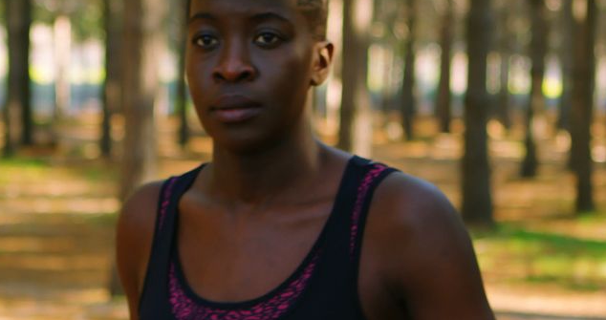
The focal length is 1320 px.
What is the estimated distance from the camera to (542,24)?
26715 mm

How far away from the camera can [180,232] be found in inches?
102

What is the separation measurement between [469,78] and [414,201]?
17888 mm

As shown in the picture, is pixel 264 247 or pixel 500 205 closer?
pixel 264 247

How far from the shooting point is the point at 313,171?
250 centimetres

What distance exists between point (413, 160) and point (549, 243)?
17.1 m

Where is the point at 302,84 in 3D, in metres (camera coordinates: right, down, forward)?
(0.00, -0.14, 2.45)

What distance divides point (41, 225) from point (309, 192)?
19725 mm

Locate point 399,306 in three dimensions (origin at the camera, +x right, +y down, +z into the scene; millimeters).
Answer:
(167, 255, 2301)

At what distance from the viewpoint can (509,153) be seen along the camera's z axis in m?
39.4

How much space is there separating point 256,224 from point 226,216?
0.28 ft

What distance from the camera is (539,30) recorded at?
26.8 meters

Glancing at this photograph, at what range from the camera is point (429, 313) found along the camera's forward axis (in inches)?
88.3

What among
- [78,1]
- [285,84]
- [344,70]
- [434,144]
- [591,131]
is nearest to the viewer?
[285,84]

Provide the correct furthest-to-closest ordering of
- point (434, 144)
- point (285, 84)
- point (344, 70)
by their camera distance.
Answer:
point (434, 144)
point (344, 70)
point (285, 84)

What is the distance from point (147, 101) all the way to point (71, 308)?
2253mm

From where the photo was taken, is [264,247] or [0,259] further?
[0,259]

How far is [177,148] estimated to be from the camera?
35.7 metres

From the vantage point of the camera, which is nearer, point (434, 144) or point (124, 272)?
point (124, 272)

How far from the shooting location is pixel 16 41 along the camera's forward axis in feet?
101

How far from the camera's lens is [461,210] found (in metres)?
21.0

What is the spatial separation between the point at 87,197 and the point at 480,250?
413 inches

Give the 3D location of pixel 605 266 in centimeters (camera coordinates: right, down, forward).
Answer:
(383, 136, 1684)
